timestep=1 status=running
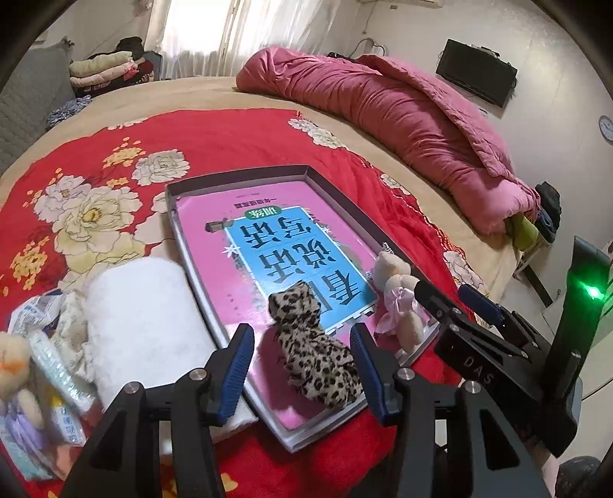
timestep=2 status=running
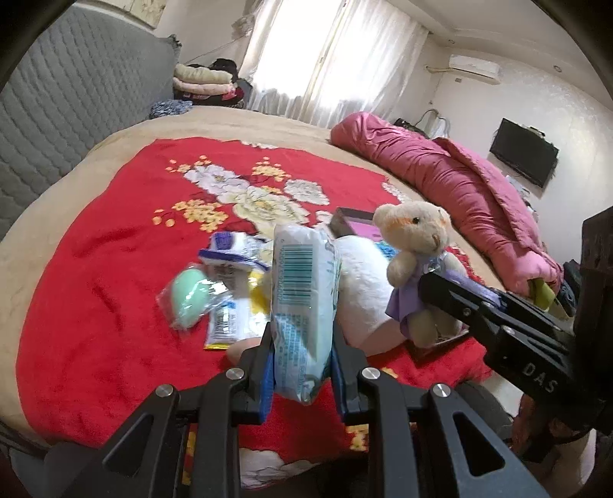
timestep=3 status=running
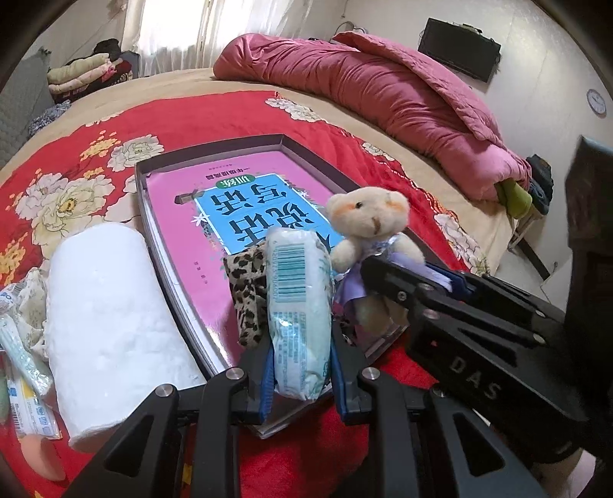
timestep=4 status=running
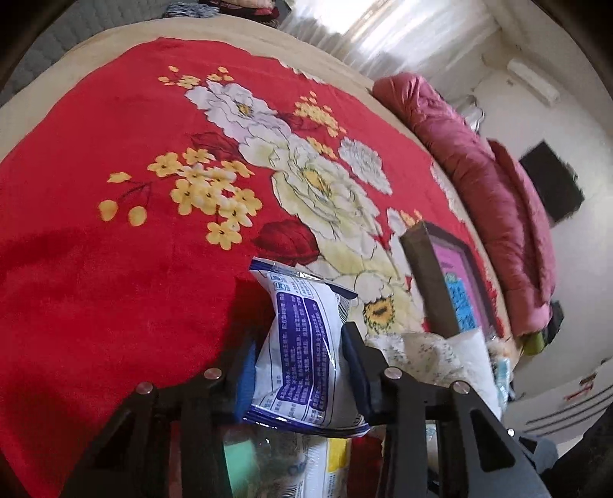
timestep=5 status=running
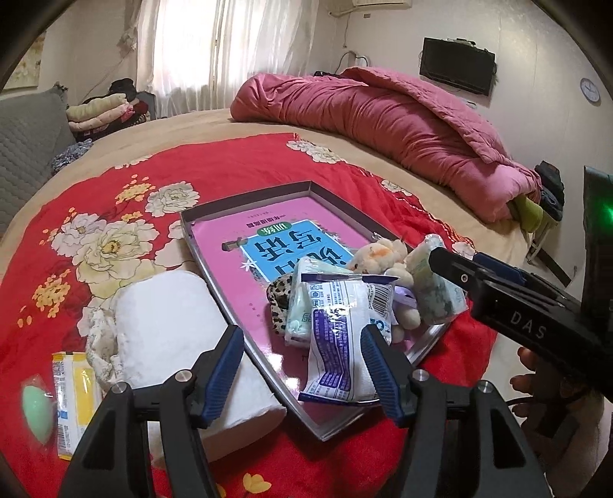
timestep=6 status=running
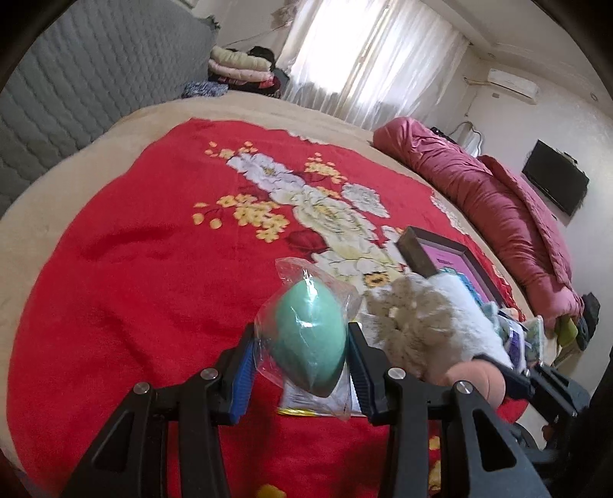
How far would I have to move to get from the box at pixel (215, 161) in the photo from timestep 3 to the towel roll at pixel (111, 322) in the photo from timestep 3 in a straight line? Straight-line distance, the box at pixel (215, 161) in the photo from timestep 3 to the towel roll at pixel (111, 322) in the photo from timestep 3: 26.8 cm.
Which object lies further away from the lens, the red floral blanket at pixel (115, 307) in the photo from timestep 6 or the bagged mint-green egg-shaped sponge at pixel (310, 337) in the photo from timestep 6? Of the red floral blanket at pixel (115, 307) in the photo from timestep 6 and the bagged mint-green egg-shaped sponge at pixel (310, 337) in the photo from timestep 6, the more remote from the camera is the red floral blanket.
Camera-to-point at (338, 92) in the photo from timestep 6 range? The camera sees the point at (338, 92) in the photo from timestep 6 at a depth of 217.8 cm.
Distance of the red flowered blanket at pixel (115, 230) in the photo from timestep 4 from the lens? The distance between the lens and the red flowered blanket at pixel (115, 230) in the photo from timestep 4 is 10.5 cm.
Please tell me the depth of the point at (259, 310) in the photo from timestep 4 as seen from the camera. The point at (259, 310) in the photo from timestep 4 appears at a camera distance of 14.1 cm.
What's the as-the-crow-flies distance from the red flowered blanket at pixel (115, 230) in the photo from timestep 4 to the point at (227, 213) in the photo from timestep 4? Measured point to point, the red flowered blanket at pixel (115, 230) in the photo from timestep 4 and the point at (227, 213) in the photo from timestep 4 are 7.9 cm apart.
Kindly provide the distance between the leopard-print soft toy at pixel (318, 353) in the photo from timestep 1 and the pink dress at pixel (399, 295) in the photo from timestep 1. The real-world distance between the leopard-print soft toy at pixel (318, 353) in the photo from timestep 1 and the pink dress at pixel (399, 295) in the photo from timestep 1 is approximately 9.2 cm.
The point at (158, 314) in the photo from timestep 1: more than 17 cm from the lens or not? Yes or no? no
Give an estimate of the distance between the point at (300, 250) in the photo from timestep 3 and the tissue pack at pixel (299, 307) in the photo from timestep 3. The estimated distance from the tissue pack at pixel (299, 307) in the photo from timestep 3 to the point at (300, 250) in the photo from timestep 3 is 2.3 cm.
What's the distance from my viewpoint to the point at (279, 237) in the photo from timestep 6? The z-distance from the camera to the point at (279, 237) in the photo from timestep 6 is 27.1 cm.
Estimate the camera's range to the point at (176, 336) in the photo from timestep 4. The camera sees the point at (176, 336) in the photo from timestep 4 at a depth of 10.7 cm.
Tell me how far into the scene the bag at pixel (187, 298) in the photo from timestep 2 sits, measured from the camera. The camera sees the bag at pixel (187, 298) in the photo from timestep 2 at a depth of 20.0 cm.
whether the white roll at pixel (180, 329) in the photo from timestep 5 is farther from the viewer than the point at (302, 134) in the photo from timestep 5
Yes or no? no
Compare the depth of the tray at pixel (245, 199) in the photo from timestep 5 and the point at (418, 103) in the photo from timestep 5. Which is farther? Comparing how far the tray at pixel (245, 199) in the photo from timestep 5 and the point at (418, 103) in the photo from timestep 5 are from the camera, the farther is the point at (418, 103) in the photo from timestep 5.
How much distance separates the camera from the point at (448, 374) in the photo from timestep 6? The camera sees the point at (448, 374) in the photo from timestep 6 at a depth of 10.8 cm.
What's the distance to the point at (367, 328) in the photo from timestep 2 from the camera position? Relative to the camera, the point at (367, 328) in the photo from timestep 2 sits at a depth of 21.1 cm.
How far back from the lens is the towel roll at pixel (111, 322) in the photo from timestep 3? The picture puts the towel roll at pixel (111, 322) in the photo from timestep 3 at a depth of 7.7 cm.
